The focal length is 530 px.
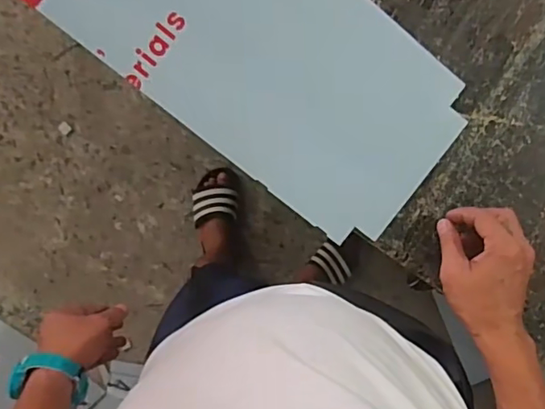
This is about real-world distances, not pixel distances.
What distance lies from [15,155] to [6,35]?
0.928 ft

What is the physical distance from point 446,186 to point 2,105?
1261 mm

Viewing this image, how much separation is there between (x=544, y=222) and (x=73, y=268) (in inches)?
48.27

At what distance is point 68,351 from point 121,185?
879 millimetres

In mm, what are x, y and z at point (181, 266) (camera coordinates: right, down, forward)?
(-220, 168, 1430)

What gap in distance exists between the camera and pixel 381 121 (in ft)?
1.85

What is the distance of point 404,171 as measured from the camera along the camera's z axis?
1.797 ft

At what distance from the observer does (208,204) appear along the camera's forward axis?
54.56 inches

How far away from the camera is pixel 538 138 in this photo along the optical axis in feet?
1.70

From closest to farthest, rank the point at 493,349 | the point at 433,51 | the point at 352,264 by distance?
the point at 493,349
the point at 433,51
the point at 352,264

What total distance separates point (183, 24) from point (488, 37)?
29.5 centimetres

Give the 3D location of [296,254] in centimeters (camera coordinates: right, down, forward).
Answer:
(7.0, 13.4, 136.4)

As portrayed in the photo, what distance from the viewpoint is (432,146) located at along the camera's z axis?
0.54 meters

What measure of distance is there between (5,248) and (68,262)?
0.471 feet

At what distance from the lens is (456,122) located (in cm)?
52.5

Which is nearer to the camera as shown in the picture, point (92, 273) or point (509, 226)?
point (509, 226)

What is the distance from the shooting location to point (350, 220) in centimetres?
55.1

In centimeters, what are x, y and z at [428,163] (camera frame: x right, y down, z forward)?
(16.2, -4.1, 53.6)

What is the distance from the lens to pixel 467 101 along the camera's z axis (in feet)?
1.74

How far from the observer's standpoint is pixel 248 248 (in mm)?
1382

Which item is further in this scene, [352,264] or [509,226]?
[352,264]

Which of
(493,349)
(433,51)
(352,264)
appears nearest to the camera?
(493,349)
